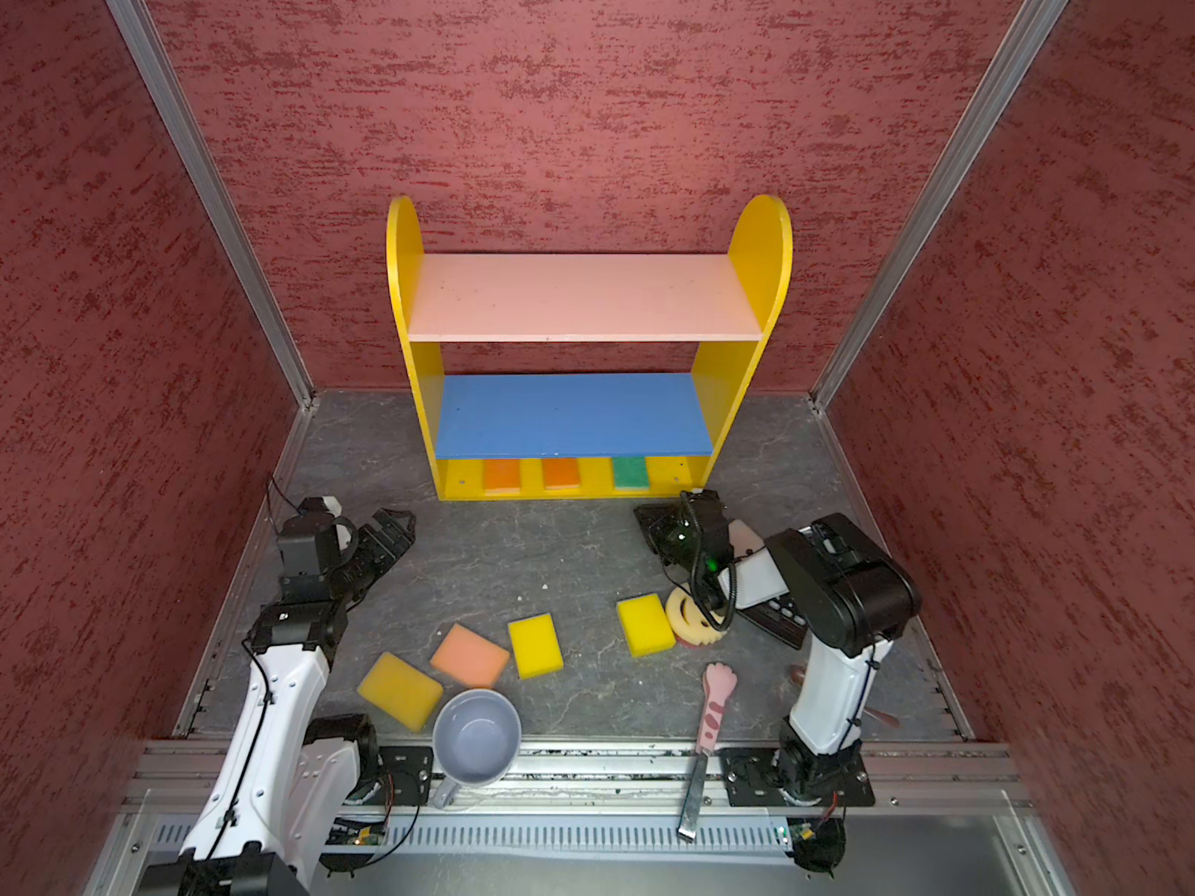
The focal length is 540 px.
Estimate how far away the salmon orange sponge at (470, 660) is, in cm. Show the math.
Endpoints: (439, 642), (500, 677)
True span ≈ 11.0 cm
Span in the image = √((500 - 439)² + (677 - 642)²) = 70 px
Distance = focal length · true span / span in the image = 540 · 11.0 / 70 = 84.9 cm
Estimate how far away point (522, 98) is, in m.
0.80
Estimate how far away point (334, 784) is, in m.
0.59
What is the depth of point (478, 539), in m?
1.00
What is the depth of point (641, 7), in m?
0.72
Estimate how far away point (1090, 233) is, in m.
0.67
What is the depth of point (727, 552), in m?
0.81
